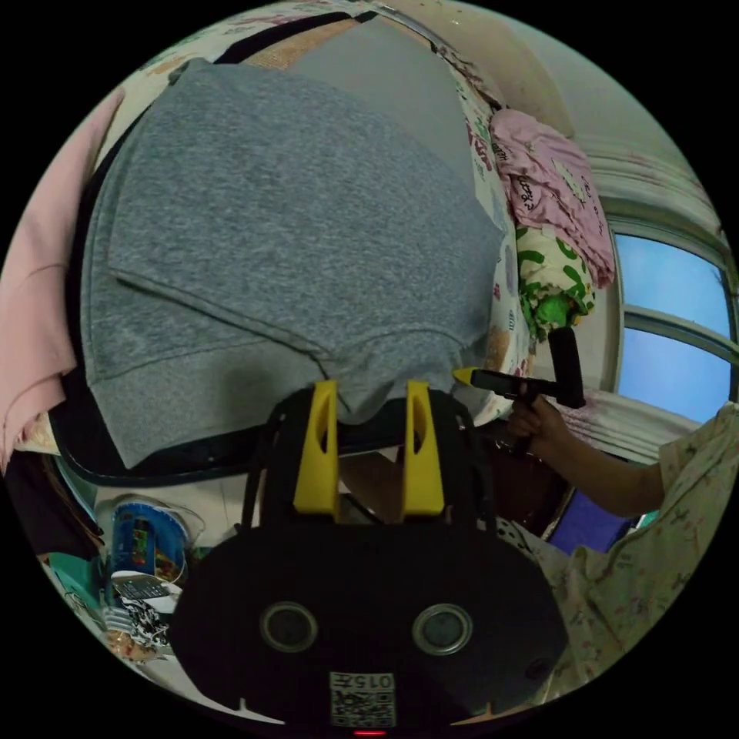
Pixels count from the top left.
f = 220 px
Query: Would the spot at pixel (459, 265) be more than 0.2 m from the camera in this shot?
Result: Yes.
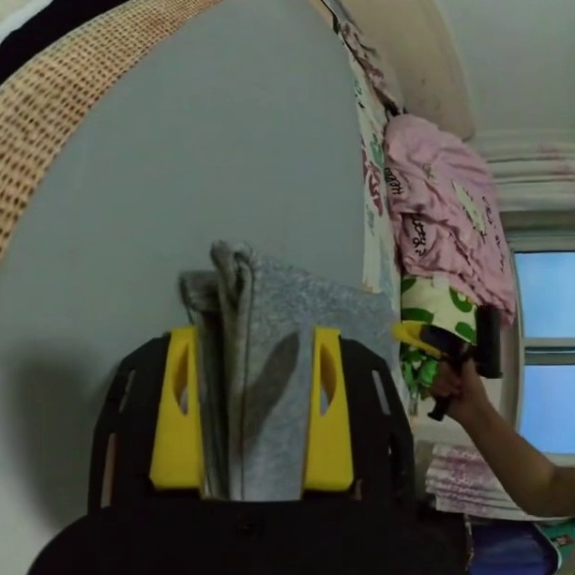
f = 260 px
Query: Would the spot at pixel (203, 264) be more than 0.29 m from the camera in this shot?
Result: No.
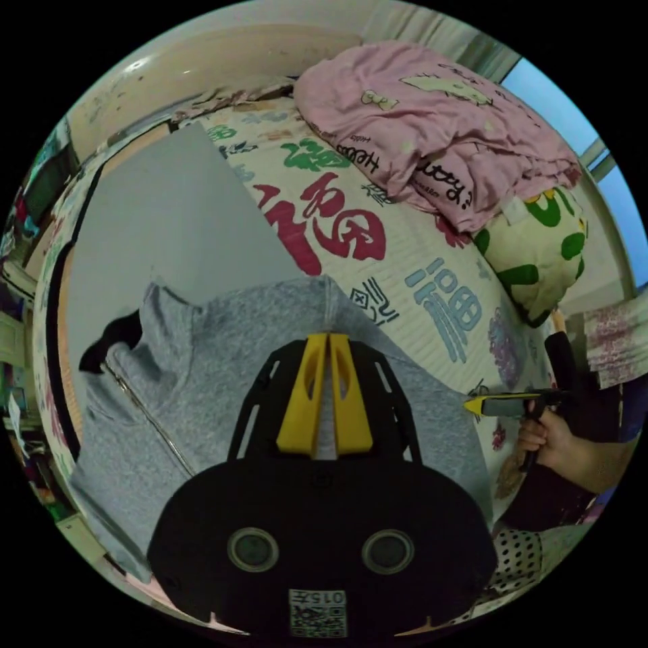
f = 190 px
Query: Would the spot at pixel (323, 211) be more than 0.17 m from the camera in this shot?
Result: Yes.
